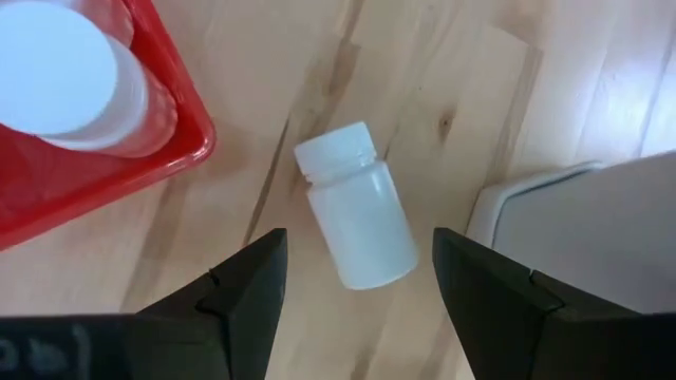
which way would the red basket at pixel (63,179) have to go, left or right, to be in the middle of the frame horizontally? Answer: Right.
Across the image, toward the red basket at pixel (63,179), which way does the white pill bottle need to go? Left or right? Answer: Left.
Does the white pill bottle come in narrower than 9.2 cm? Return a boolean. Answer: True
